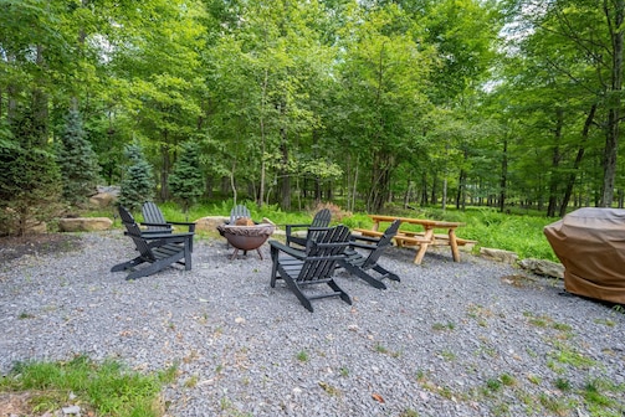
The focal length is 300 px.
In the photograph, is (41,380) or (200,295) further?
(200,295)

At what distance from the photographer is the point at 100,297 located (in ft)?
10.4

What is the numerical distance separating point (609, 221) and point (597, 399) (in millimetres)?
2640

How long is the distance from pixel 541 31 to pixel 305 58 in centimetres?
636

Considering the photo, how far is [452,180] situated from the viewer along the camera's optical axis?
16.4 m

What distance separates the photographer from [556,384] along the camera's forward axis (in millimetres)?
2432

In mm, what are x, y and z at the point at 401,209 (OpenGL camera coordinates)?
(3829, -8, -13736)

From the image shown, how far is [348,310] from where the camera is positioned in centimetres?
345

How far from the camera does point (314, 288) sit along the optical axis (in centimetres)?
410

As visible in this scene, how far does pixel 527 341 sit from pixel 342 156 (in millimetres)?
9753

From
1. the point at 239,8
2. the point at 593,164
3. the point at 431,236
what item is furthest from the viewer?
the point at 593,164

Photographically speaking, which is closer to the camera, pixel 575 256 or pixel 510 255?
pixel 575 256

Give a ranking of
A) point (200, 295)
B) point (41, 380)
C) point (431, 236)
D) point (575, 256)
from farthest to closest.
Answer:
point (431, 236) > point (575, 256) > point (200, 295) > point (41, 380)

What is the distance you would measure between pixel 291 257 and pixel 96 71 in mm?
4694

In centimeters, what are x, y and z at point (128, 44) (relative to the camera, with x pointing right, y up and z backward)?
(-589, 525, -917)

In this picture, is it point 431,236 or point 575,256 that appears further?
point 431,236

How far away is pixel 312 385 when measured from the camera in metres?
2.13

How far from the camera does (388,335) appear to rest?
9.69ft

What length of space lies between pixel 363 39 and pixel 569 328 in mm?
9535

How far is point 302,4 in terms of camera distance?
1021 cm

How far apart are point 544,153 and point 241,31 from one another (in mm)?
14856

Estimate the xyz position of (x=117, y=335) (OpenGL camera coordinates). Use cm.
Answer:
(-164, -106, -243)

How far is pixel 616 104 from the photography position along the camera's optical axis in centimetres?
737
